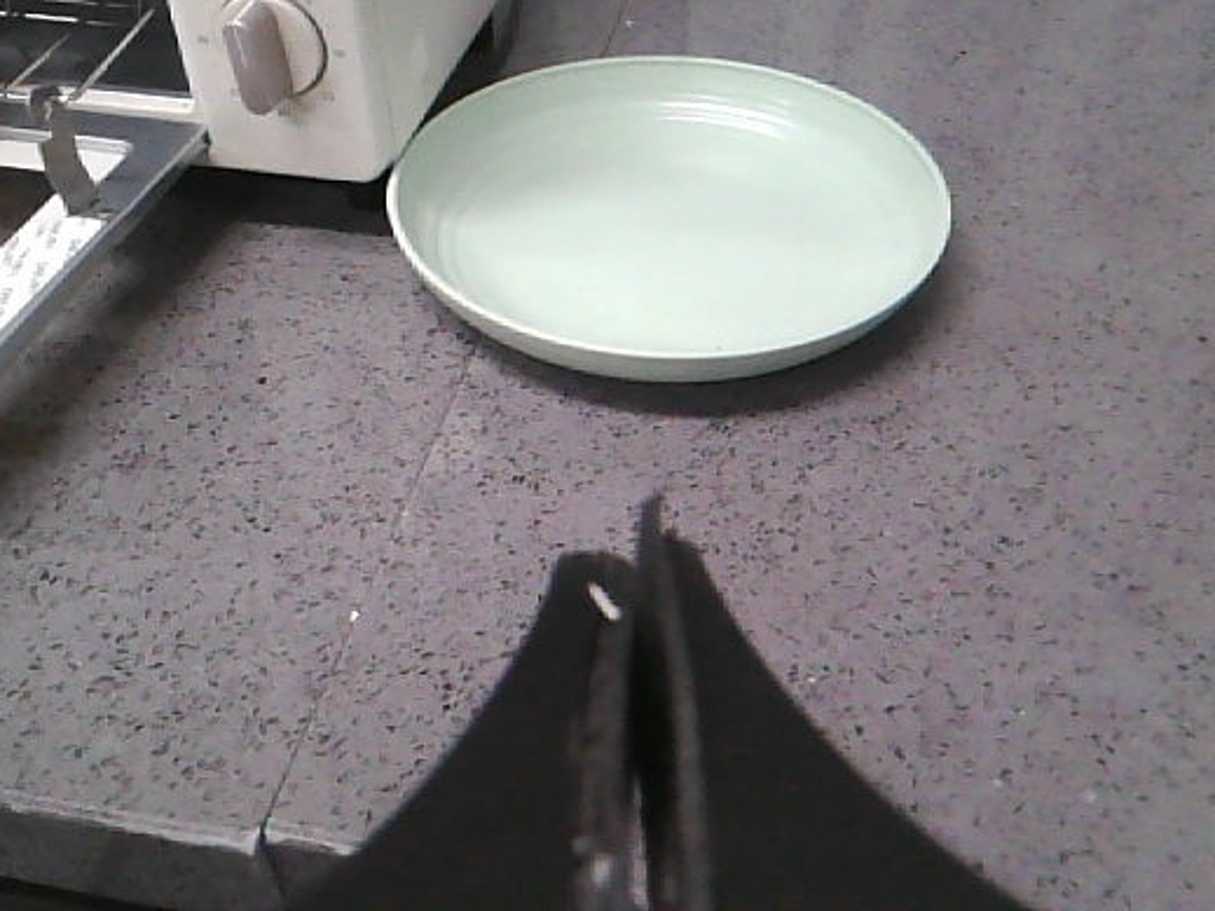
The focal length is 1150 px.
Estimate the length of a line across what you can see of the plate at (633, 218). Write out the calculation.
Real size ≈ 18.8 cm
Opposite edges: (392, 218), (949, 218)
Size in pixels = 949 - 392 = 557 px
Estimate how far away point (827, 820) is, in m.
0.07
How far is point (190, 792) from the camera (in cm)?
25.7
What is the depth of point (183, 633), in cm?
29.0
